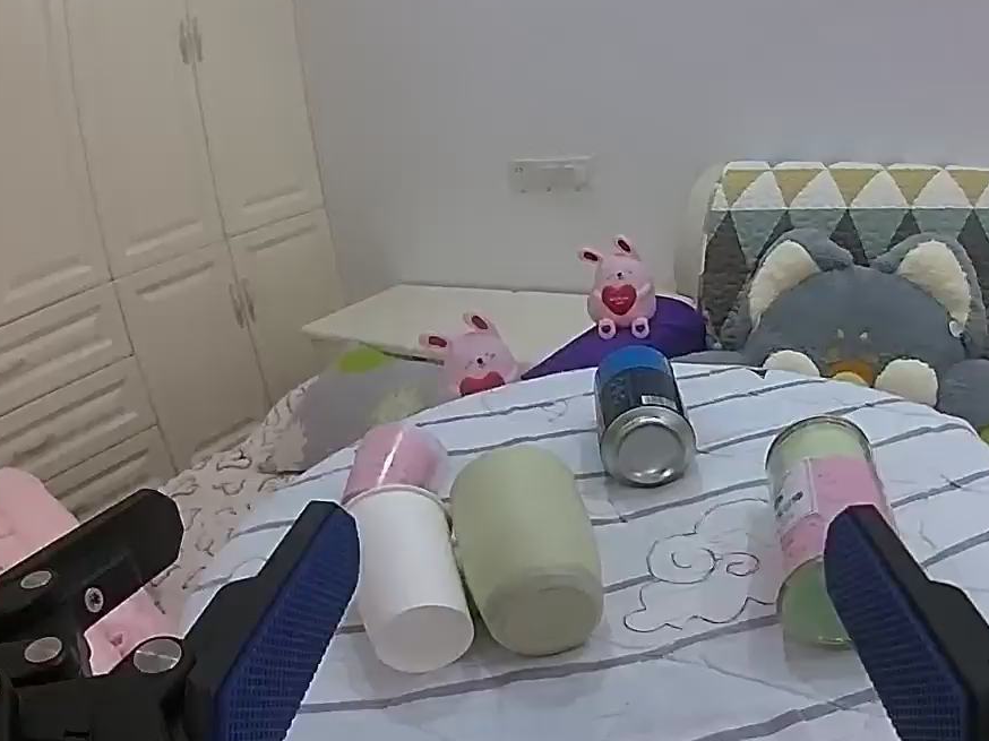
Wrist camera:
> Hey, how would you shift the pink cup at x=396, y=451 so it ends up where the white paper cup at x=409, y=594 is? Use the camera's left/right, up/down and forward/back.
right: 4.2 cm, down: 4.6 cm, back: 13.9 cm
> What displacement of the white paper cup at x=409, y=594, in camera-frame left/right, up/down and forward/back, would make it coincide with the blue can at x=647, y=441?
right: 12.6 cm, up: 5.3 cm, forward: 14.7 cm
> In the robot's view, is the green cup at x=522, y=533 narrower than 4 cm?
no
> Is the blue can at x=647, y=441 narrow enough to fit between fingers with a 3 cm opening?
no
